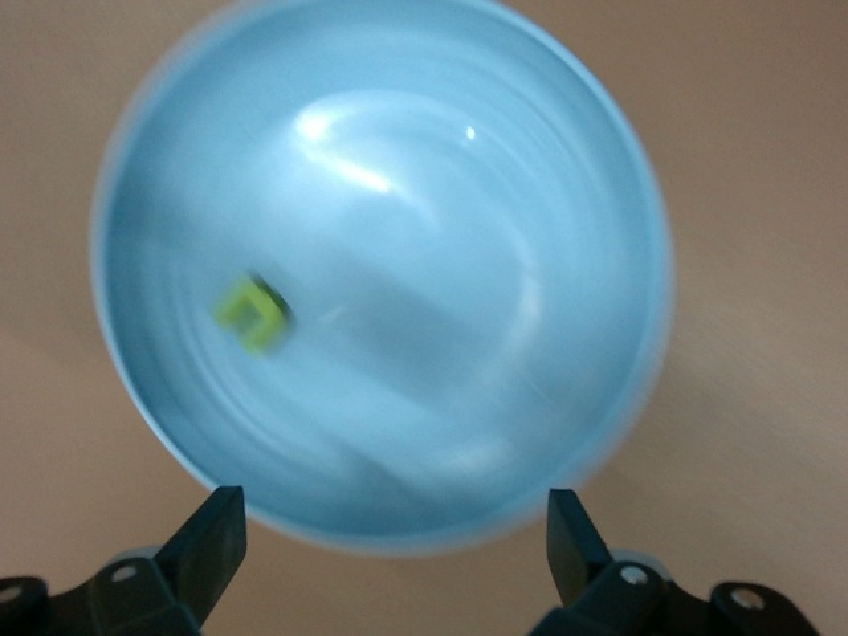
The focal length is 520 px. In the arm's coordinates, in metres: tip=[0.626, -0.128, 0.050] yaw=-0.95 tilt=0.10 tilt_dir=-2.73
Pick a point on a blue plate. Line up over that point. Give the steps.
Blue plate: pixel (380, 239)
Going straight down, the gripper lands at: (405, 455)
Error right in the picture ~ -0.007 m
Error up in the picture ~ 0.088 m
Picture right, in the arm's axes = (cos(yaw), sin(yaw)) = (cos(-0.95), sin(-0.95)) = (0.582, -0.813)
Picture up, in the arm's axes = (-sin(yaw), cos(yaw)) = (0.813, 0.582)
Move = error right * picture right + error up * picture up = -0.007 * (0.582, -0.813) + 0.088 * (0.813, 0.582) = (0.067, 0.057) m
Goal = tip + move = (0.626, -0.128) + (0.067, 0.057) = (0.693, -0.071) m
Distance to move = sqrt(0.067**2 + 0.057**2) = 0.088 m
Lined up before moving (within 0.02 m)? 0.088 >= 0.02, so no
